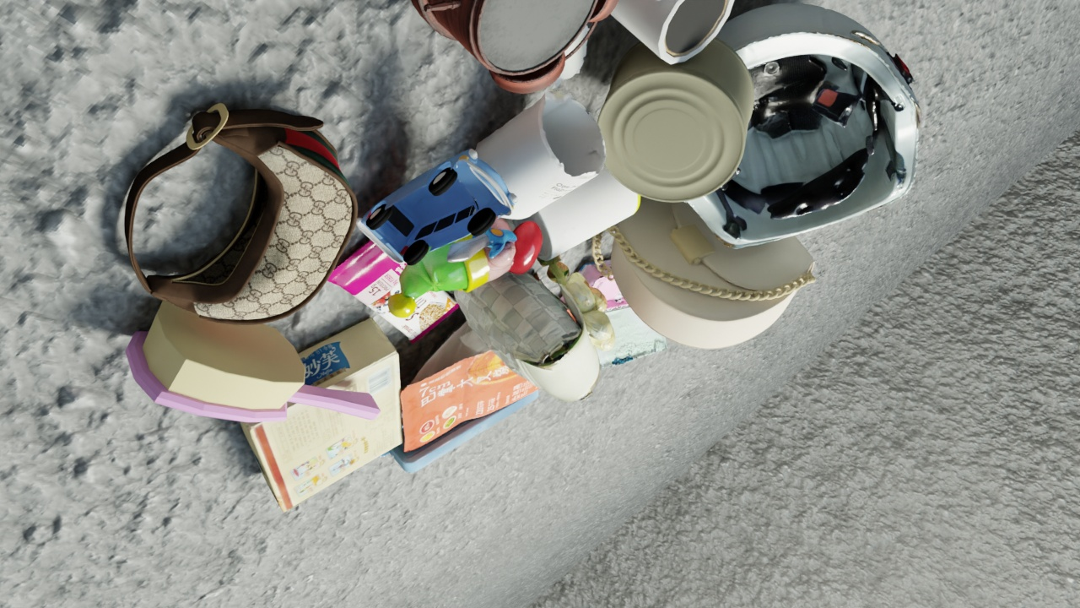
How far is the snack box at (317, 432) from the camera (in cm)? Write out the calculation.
Edge pixels: (249, 445), (399, 356)
Real size ~ 18.1 cm
Size in pixels = sqrt((399 - 249)**2 + (445 - 356)**2) = 174 px
Focal length ~ 770 px
Distance from the camera = focal length * real size / size in pixels = 770 * 18.1 / 174 = 80.1 cm
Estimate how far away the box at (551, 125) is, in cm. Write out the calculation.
Edge pixels: (584, 43), (504, 217)
Real size ~ 15.9 cm
Size in pixels = sqrt((584 - 504)**2 + (217 - 43)**2) = 192 px
Distance from the camera = focal length * real size / size in pixels = 770 * 15.9 / 192 = 63.8 cm
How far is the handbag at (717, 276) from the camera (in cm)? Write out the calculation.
Edge pixels: (609, 230), (800, 288)
Real size ~ 23.5 cm
Size in pixels = sqrt((800 - 609)**2 + (288 - 230)**2) = 200 px
Distance from the camera = focal length * real size / size in pixels = 770 * 23.5 / 200 = 90.5 cm
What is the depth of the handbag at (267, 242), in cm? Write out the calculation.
Edge pixels: (125, 213), (357, 213)
Real size ~ 15.9 cm
Size in pixels = 357 - 125 = 232 px
Distance from the camera = focal length * real size / size in pixels = 770 * 15.9 / 232 = 52.8 cm
